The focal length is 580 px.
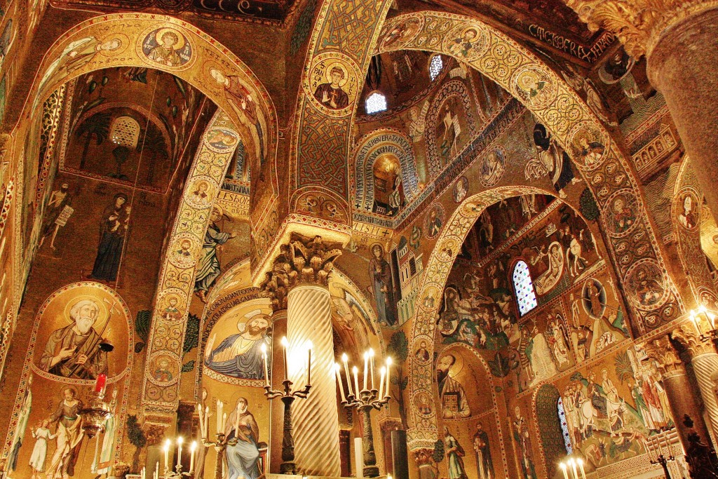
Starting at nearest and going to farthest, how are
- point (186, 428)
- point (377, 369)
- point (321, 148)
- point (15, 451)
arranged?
point (321, 148) → point (15, 451) → point (186, 428) → point (377, 369)

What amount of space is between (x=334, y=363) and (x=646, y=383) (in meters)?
5.96

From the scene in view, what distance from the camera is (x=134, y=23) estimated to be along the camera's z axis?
6.62 meters

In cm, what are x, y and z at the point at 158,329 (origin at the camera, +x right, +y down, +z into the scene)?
(-328, 147, 956)

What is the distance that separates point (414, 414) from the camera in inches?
428

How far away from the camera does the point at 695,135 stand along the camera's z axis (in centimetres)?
317

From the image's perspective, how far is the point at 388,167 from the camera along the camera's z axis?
13.7m

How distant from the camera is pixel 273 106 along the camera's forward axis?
6906mm

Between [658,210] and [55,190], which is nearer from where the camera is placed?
[658,210]

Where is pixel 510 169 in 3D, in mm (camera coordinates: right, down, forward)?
(2637, -1224, 10188)

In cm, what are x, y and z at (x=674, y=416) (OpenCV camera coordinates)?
(390, 219, 723)

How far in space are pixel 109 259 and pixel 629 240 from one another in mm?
8239

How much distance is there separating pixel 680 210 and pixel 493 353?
22.4 ft

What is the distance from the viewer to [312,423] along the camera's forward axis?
5199 mm

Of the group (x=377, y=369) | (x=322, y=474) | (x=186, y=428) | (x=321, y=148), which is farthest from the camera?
(x=377, y=369)

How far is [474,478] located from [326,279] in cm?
864

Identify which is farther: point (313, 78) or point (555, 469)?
point (555, 469)

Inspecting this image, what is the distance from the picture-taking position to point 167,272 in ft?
31.8

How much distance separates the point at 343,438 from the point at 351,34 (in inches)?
407

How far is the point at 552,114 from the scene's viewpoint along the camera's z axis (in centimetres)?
872

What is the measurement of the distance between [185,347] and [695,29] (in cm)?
892

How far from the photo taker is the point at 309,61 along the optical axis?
6594 millimetres

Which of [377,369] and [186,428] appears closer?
[186,428]
